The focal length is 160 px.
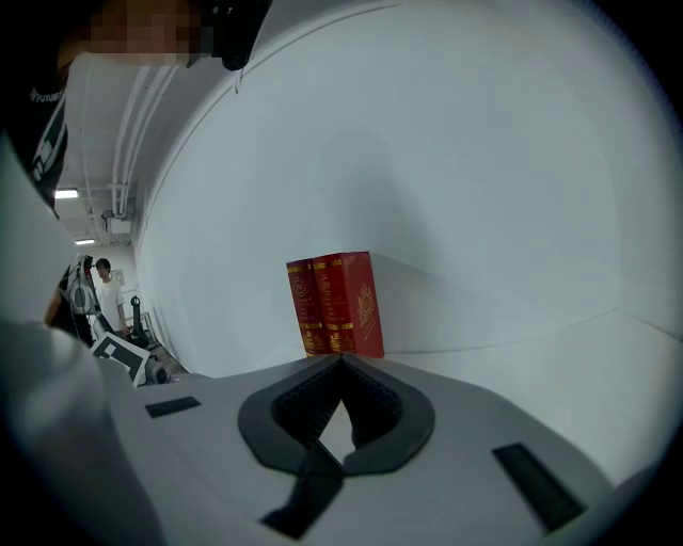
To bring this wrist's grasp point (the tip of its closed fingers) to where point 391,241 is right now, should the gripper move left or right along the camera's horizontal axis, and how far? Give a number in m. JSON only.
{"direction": "right", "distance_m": 0.119}

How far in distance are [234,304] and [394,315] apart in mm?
628

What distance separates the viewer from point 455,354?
319 millimetres

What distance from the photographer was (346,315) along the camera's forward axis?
233mm

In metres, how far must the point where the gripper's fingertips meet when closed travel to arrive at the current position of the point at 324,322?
0.15

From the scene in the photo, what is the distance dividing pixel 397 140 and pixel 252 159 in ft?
1.62

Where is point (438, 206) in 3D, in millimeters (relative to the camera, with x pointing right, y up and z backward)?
(207, 144, -303)

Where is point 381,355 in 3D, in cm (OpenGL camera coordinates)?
(9.7, -20.2, -36.3)

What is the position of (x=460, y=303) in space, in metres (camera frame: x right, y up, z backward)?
(0.268, -0.069, -0.313)

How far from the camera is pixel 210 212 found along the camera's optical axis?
60.0 cm

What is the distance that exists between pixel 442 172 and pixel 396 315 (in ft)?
1.13

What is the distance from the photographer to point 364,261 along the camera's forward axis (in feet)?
1.07

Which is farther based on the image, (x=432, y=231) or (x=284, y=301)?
(x=284, y=301)

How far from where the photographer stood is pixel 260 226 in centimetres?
48.9

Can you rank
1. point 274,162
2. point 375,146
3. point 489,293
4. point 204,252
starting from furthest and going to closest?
1. point 204,252
2. point 274,162
3. point 375,146
4. point 489,293

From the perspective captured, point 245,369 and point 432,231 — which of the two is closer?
point 432,231

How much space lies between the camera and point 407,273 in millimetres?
351

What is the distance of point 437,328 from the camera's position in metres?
0.34

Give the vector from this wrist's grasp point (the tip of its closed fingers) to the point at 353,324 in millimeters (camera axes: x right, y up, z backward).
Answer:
(25, -26, -132)

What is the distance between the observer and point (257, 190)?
0.48 meters

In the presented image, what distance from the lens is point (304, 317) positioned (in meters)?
0.26

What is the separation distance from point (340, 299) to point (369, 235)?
0.653ft

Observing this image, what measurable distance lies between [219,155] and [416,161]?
83.7cm

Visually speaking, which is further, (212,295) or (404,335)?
(212,295)

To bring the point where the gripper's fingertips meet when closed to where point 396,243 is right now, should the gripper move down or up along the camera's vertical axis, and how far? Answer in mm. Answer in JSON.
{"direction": "up", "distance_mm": 119}

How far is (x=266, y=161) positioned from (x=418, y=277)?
1.920 ft

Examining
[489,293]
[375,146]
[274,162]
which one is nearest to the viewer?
[489,293]
